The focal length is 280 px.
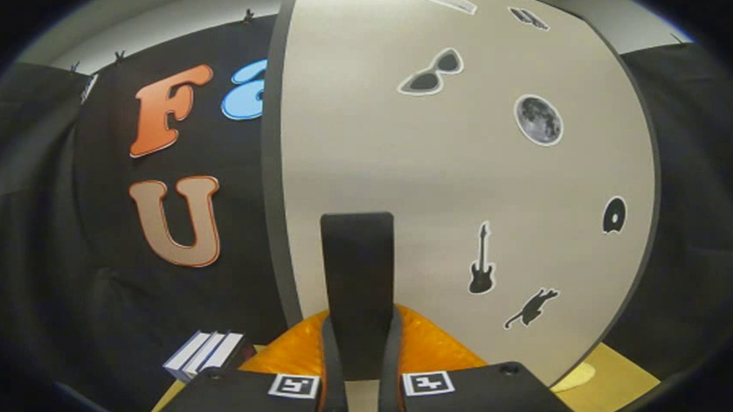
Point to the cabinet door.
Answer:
(461, 178)

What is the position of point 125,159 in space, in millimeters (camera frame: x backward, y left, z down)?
(-670, 788, -186)

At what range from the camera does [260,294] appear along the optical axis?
0.741 metres

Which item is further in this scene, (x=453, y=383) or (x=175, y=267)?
(x=175, y=267)

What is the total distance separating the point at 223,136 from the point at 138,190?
357mm

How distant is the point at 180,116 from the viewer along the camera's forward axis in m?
0.680

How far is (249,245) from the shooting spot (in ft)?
2.369

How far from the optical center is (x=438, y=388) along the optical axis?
2.56 inches

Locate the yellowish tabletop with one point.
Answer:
(621, 386)

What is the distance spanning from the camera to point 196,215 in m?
0.701

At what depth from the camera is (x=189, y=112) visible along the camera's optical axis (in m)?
0.681

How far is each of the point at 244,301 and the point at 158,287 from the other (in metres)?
0.332

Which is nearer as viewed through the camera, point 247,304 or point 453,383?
point 453,383

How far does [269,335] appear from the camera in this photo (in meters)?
0.762

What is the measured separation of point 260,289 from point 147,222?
44.3cm

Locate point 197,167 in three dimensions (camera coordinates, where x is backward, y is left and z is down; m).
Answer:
(-0.692, 0.473, -0.129)

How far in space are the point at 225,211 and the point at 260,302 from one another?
31.8 cm

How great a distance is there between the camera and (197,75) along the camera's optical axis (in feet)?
2.209
